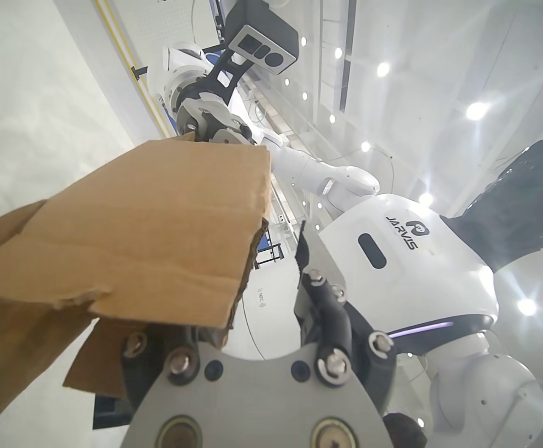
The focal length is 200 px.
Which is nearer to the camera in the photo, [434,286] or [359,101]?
[434,286]

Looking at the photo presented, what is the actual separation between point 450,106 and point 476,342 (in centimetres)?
461.6

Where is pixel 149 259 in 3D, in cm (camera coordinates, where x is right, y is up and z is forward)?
(-3.6, -1.1, 6.6)

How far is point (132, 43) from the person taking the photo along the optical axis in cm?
211.5

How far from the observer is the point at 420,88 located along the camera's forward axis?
136.23 inches

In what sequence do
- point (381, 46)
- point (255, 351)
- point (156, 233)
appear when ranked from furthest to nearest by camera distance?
point (381, 46), point (255, 351), point (156, 233)

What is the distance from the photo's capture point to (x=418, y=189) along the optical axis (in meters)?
4.188

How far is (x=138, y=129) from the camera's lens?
2254mm

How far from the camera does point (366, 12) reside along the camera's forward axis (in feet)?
11.996

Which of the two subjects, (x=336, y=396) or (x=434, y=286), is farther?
(x=434, y=286)

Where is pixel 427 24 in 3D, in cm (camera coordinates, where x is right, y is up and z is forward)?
(272.6, 329.4, 287.2)

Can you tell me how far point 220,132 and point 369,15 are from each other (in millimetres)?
5783

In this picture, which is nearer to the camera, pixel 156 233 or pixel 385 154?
pixel 156 233

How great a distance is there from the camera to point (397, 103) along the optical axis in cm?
393.3

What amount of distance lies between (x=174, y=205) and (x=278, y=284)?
0.360 metres

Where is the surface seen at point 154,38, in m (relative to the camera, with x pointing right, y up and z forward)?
(-1.180, 2.127, 2.123)

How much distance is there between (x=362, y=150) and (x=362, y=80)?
1.563 metres

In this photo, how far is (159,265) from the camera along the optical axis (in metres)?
0.065

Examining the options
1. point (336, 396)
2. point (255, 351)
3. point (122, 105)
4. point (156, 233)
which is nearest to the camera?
point (336, 396)

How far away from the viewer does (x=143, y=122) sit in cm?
247.1

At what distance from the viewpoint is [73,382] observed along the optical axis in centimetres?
6.8

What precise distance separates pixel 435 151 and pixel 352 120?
2.170 m

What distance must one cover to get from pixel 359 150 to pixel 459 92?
234.5 cm
